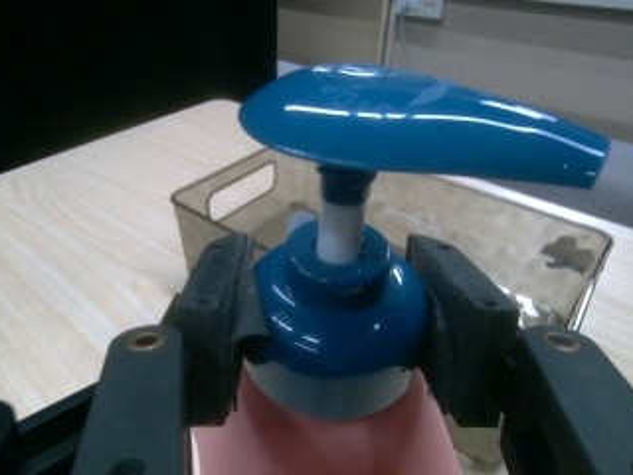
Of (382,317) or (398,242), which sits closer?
(382,317)

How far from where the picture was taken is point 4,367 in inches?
10.76

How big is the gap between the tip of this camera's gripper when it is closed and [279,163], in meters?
0.288

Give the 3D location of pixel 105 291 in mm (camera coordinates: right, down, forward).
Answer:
(-169, 44, 332)

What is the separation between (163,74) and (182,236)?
1.124 metres

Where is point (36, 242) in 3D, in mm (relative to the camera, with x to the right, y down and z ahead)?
(-258, 5, 377)

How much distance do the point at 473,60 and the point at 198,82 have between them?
0.910m

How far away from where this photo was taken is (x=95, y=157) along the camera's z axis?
511mm

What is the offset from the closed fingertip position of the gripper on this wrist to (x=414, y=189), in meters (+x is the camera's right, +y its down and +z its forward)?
(0.079, -0.046, 0.248)

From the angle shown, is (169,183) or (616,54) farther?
(616,54)

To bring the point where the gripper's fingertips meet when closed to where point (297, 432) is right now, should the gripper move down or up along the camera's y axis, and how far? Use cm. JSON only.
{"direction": "down", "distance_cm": 2.8}

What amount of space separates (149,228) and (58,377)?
16.5cm

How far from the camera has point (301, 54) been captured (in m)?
1.852

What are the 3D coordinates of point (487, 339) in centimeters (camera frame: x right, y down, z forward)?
(2.6, 1.6, 6.9)

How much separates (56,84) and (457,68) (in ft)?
4.011

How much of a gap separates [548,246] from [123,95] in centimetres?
116.8

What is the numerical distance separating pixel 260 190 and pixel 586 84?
4.122ft

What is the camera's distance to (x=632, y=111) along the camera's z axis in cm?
127.7

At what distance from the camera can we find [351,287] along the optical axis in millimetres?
68

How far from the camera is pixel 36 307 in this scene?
12.40 inches

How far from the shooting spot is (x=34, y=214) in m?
0.412

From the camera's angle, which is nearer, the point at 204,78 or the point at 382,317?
the point at 382,317

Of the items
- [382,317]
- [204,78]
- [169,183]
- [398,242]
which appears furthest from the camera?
[204,78]

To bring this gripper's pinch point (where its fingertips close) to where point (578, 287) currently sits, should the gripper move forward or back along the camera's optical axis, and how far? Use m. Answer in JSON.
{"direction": "forward", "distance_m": 0.189}

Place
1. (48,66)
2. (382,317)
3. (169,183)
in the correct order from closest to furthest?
(382,317), (169,183), (48,66)

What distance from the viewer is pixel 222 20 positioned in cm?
131.9

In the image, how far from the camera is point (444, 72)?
1515 millimetres
